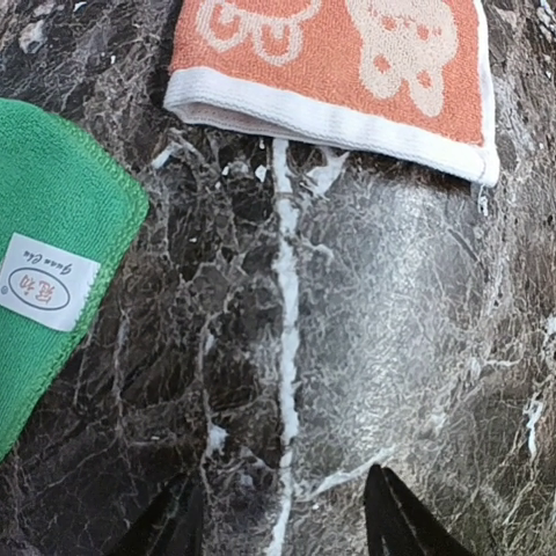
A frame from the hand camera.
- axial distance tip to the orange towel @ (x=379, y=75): 83 mm
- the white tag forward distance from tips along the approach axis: 38 mm
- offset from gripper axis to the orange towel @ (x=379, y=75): 35 mm right, 102 mm up
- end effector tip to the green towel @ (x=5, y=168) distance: 133 mm
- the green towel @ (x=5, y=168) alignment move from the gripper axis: 95 mm left, 77 mm up
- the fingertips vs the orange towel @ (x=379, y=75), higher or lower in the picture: lower
